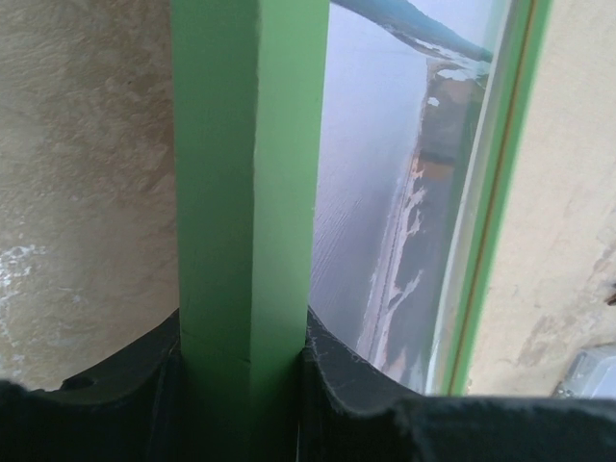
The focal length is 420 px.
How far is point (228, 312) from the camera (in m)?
0.09
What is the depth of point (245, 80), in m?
0.08
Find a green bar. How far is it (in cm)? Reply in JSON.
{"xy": [247, 42], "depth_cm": 7.5}
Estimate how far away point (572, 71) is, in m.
0.36
